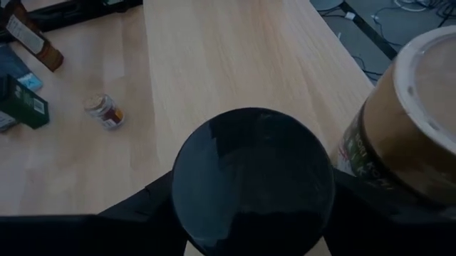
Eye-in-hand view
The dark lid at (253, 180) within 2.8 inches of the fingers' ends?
yes
